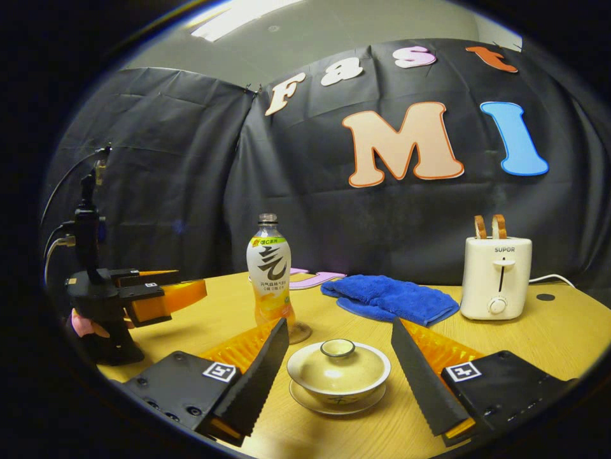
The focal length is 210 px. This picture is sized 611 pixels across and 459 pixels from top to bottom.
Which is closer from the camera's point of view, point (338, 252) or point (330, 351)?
point (330, 351)

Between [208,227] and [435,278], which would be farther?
[208,227]

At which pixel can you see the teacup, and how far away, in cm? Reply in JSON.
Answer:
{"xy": [339, 368], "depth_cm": 13.8}

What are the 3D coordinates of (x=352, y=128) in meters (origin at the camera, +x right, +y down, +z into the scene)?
(0.166, -0.457, 0.698)

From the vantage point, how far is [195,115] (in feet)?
3.20

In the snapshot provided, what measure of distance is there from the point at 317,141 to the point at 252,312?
76.2 centimetres

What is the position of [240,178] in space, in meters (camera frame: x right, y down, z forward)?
(-0.388, -0.328, 1.108)

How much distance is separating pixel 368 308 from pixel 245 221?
0.87m

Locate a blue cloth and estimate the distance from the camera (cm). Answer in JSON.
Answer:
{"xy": [391, 298], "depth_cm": 40.4}

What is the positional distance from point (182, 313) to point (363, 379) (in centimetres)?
47.4

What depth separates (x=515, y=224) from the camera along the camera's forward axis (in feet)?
1.19

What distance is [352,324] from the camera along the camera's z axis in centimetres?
35.9

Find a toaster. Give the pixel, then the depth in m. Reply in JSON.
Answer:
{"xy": [496, 279], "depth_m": 0.228}

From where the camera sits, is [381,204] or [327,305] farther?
[381,204]

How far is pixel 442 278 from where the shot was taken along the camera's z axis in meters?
0.54

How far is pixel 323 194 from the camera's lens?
799mm

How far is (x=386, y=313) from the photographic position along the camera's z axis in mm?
360

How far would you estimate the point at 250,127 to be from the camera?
3.673ft

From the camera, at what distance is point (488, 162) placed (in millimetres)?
408
